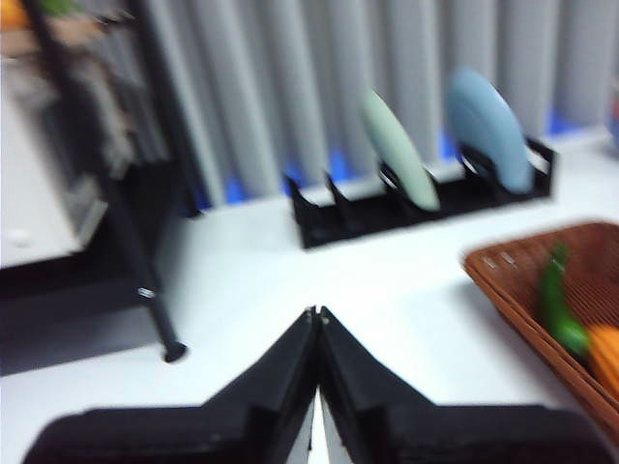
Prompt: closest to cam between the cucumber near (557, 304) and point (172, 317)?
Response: The cucumber near (557, 304)

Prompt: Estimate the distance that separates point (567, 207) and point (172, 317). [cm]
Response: 58.4 cm

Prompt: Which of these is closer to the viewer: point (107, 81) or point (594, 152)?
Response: Point (107, 81)

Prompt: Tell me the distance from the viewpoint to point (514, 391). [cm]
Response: 39.1 cm

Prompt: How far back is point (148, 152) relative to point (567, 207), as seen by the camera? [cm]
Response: 11.2 cm

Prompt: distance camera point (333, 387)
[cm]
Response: 9.2 cm

